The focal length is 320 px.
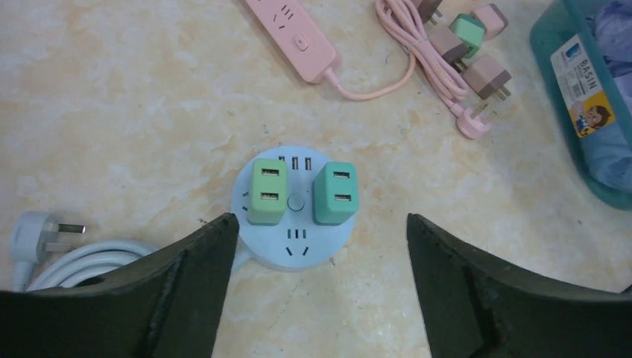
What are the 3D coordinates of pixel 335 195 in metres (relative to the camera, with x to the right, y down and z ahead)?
(0.010, 0.012, 0.235)

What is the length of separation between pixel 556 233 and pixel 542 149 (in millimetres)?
111

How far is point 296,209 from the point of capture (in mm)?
270

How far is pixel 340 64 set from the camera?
380 millimetres

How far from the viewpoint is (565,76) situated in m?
0.418

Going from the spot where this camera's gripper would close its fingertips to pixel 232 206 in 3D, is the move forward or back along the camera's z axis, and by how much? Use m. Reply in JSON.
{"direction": "forward", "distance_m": 0.115}

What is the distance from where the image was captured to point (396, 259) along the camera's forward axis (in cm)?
31.1

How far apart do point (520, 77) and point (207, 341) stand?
512mm

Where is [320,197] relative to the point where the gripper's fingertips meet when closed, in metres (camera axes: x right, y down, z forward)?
(0.000, -0.005, 0.099)

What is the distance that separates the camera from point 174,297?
85 millimetres

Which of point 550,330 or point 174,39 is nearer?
point 550,330

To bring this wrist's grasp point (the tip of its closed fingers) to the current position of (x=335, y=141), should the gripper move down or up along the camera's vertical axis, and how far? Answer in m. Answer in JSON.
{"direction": "up", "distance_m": 0.059}

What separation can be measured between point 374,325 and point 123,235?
226 mm

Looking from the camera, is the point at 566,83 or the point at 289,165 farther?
the point at 566,83

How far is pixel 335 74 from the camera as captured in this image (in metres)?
0.339

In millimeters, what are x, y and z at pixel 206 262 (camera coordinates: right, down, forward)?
(-39, 28, 109)

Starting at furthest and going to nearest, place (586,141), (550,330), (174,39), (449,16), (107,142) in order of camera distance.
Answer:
(449,16) → (586,141) → (174,39) → (107,142) → (550,330)

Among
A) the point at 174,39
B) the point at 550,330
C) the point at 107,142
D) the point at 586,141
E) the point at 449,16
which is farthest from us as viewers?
the point at 449,16

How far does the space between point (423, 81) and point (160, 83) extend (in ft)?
0.989

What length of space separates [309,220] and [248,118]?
0.416ft

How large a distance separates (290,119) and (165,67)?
135 mm

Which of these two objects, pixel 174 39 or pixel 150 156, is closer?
pixel 150 156

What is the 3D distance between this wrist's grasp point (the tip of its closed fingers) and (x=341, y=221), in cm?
10.9

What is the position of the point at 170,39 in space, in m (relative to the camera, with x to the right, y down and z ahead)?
(-0.158, -0.146, 0.334)

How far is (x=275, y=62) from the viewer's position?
357 mm

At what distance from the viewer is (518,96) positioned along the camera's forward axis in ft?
1.438

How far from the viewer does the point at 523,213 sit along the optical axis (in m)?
0.370
